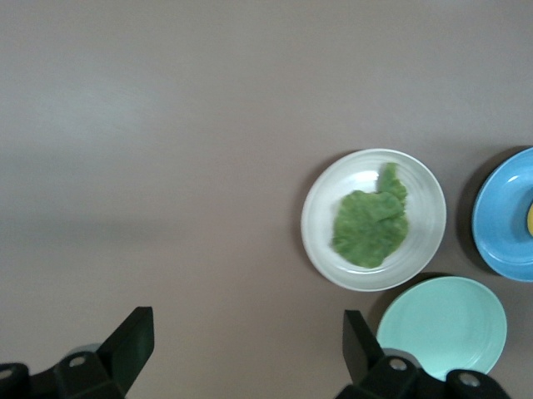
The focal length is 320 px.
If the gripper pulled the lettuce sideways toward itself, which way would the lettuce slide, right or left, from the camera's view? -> left
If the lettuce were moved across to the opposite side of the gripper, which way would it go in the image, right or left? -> left
